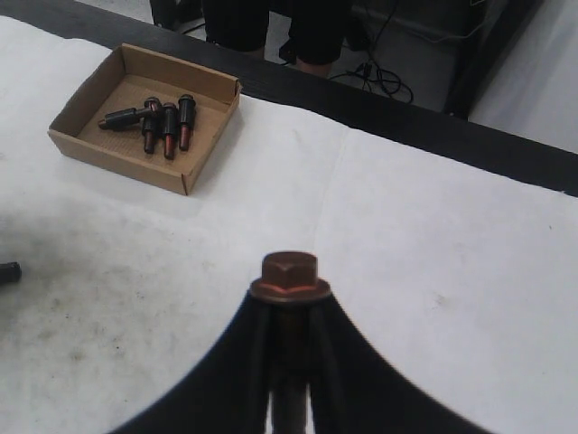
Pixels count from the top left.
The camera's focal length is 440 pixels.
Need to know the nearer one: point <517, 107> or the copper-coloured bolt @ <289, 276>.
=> the copper-coloured bolt @ <289, 276>
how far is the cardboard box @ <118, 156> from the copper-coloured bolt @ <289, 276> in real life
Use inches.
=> 15.6 inches
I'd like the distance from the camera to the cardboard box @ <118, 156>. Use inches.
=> 18.1 inches
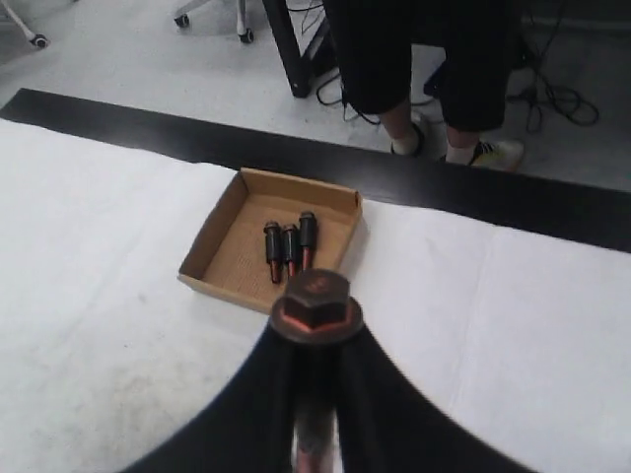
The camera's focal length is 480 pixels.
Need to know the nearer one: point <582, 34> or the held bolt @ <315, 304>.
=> the held bolt @ <315, 304>
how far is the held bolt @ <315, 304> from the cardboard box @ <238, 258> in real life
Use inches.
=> 18.3 inches
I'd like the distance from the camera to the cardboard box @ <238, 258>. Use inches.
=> 21.9 inches
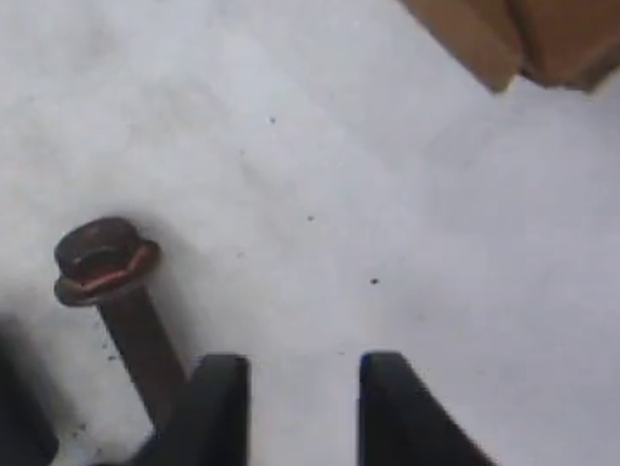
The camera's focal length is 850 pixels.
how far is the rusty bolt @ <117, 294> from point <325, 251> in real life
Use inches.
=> 1.6 inches
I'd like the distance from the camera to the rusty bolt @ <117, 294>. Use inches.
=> 6.3 inches
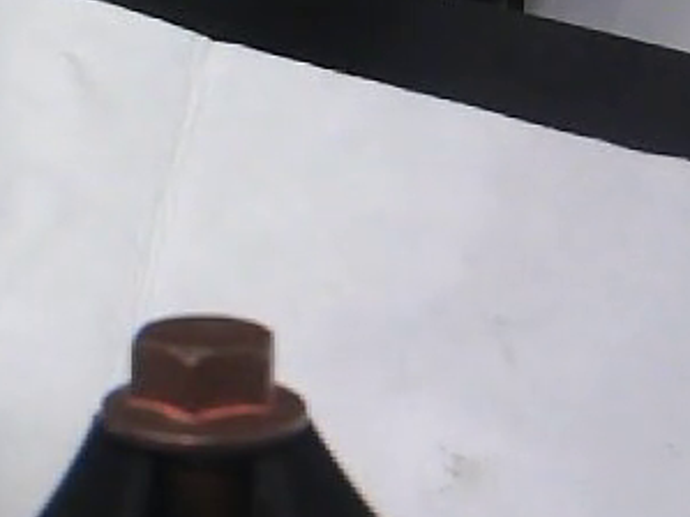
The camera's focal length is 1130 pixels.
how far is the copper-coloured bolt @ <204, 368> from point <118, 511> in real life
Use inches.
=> 0.8 inches
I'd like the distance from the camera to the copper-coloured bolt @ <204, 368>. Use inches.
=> 4.4 inches
